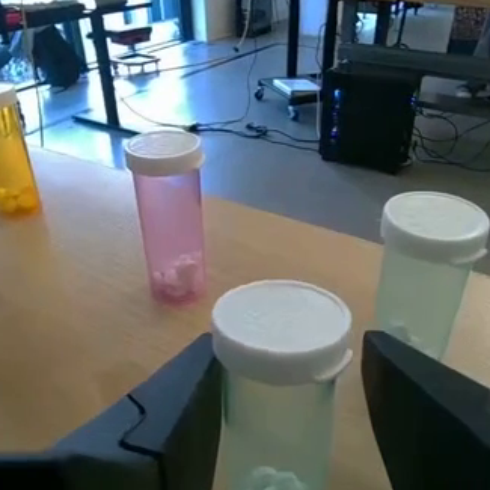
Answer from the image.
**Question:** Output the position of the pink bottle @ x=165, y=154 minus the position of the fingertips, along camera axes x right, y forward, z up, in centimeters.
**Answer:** (-4.0, 5.2, 5.6)

